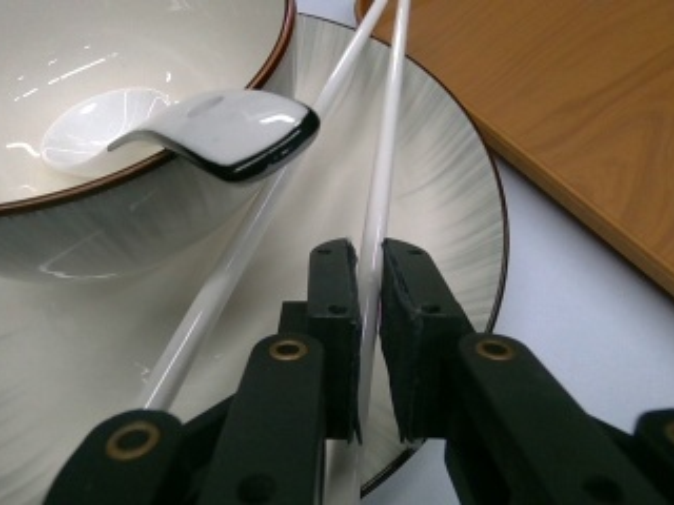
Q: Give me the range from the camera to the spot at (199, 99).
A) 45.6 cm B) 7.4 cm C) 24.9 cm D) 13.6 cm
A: B
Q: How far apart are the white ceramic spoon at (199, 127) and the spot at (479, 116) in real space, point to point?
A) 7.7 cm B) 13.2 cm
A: B
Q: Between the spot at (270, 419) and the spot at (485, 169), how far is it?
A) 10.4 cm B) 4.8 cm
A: A
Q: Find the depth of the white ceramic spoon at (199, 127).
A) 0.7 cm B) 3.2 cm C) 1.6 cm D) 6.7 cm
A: D
